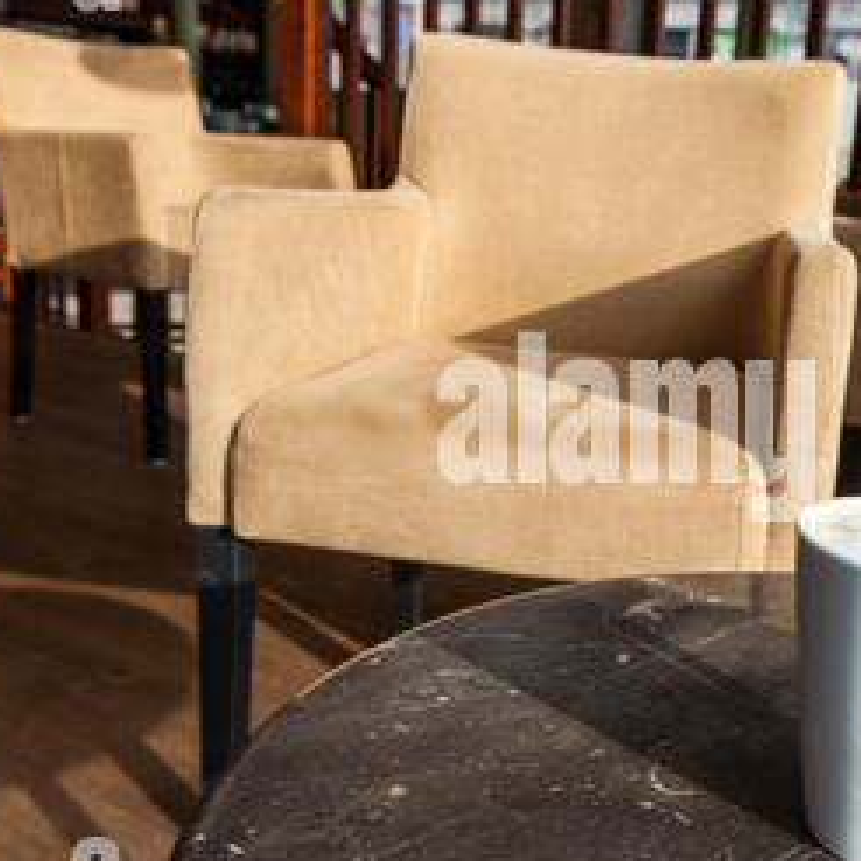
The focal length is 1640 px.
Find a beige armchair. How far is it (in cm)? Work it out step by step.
Position in the image: (502, 260)
Edge pixels: (194, 512), (838, 127)
Size in the image = sqrt((838 - 194)^2 + (512 - 127)^2) = 750 px
True size ≈ 81.0 cm
Distance from the camera = focal length * true size / size in the image = 1640 * 81.0 / 750 = 177.1 cm
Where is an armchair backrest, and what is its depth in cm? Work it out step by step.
Position in the image: (607, 176)
Edge pixels: (407, 180), (834, 152)
Size in the image = sqrt((834 - 407)^2 + (180 - 152)^2) = 428 px
True size ≈ 47.7 cm
Distance from the camera = focal length * true size / size in the image = 1640 * 47.7 / 428 = 182.8 cm
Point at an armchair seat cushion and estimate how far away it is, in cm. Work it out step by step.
Position in the image: (484, 523)
Edge pixels: (239, 439), (757, 509)
Size in the image = sqrt((757 - 239)^2 + (509 - 439)^2) = 523 px
True size ≈ 47.9 cm
Distance from the camera = focal length * true size / size in the image = 1640 * 47.9 / 523 = 150.2 cm
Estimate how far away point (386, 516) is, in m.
1.510
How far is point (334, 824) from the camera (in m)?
0.903
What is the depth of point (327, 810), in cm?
91.1
